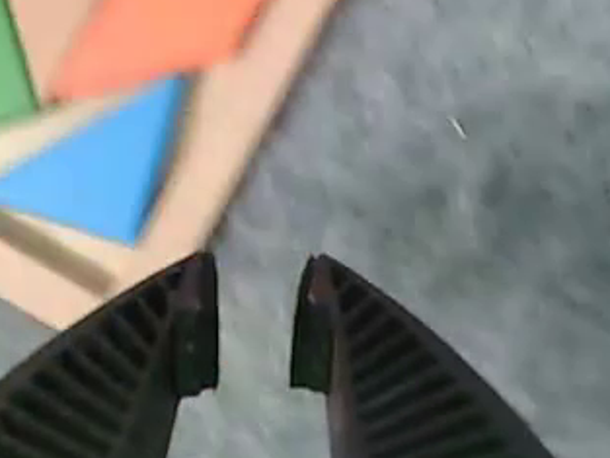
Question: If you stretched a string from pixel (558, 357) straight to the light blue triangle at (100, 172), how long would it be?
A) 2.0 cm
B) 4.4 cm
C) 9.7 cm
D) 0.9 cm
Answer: C)

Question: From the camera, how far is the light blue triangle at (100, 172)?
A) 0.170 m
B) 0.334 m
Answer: A)

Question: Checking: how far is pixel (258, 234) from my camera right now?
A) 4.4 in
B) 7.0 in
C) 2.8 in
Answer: B)

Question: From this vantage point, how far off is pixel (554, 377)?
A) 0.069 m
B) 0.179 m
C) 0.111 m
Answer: B)

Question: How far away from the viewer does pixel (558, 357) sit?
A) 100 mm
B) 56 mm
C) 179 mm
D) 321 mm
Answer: C)

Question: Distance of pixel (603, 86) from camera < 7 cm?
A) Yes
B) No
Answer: B)

